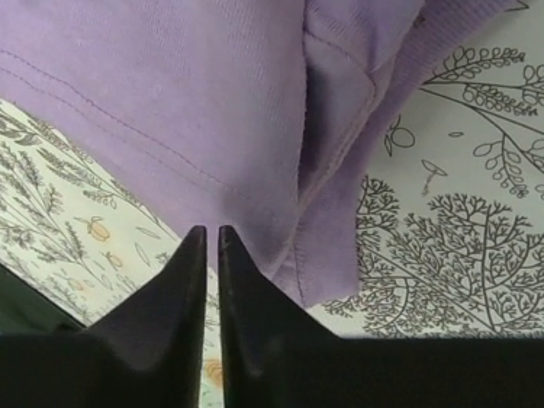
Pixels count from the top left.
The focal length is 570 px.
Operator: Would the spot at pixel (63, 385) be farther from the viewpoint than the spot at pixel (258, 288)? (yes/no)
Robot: No
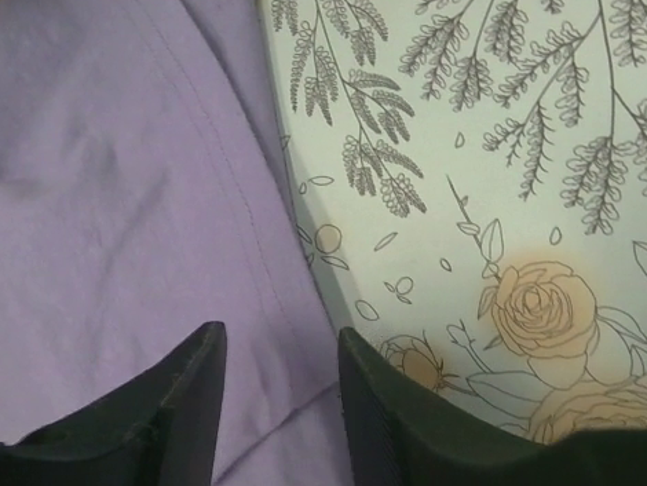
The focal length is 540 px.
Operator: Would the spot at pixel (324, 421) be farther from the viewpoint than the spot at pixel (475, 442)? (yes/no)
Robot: Yes
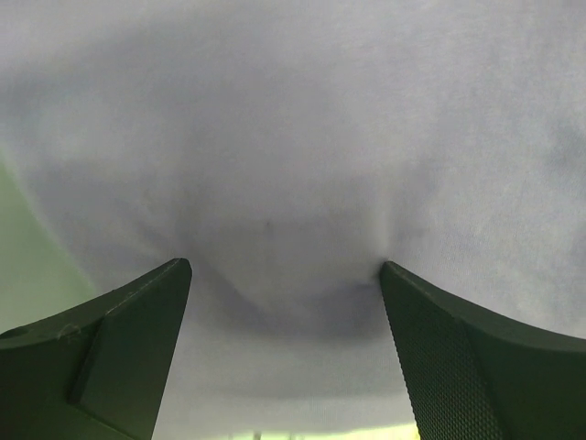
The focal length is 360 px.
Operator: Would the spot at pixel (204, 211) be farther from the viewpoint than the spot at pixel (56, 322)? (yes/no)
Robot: Yes
